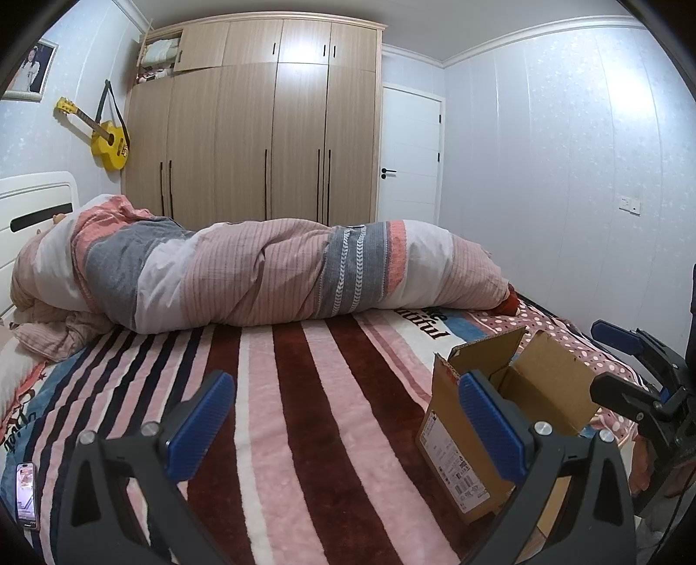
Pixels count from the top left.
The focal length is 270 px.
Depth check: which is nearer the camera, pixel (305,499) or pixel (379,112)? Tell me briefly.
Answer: Looks like pixel (305,499).
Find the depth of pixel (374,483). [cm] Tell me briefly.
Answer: Roughly 27 centimetres.
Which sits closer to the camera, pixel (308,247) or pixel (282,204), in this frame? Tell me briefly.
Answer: Pixel (308,247).
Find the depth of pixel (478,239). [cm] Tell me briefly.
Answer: 238 centimetres or so.
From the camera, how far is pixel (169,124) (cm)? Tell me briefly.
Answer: 139 centimetres from the camera.
